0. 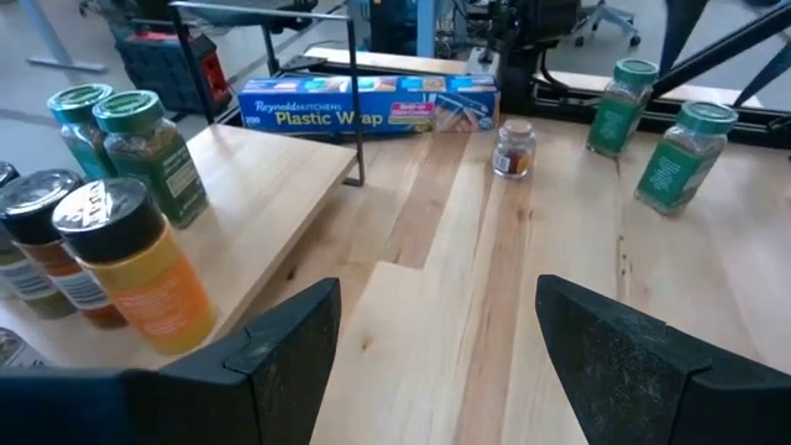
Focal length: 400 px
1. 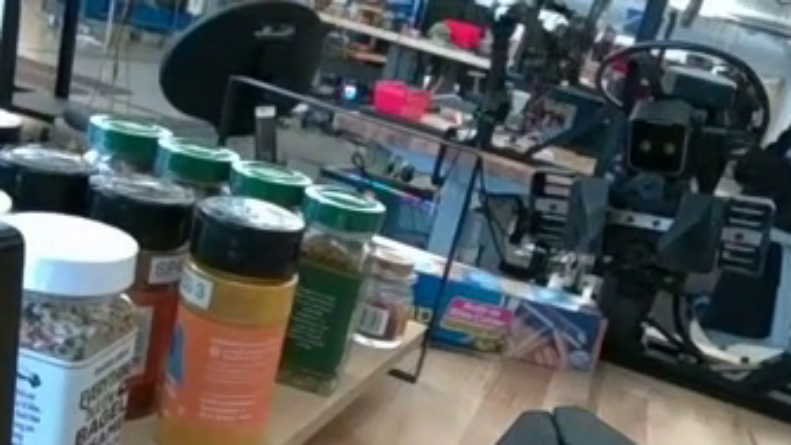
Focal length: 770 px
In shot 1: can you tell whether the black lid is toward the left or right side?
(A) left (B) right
A
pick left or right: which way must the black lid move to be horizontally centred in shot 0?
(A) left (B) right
B
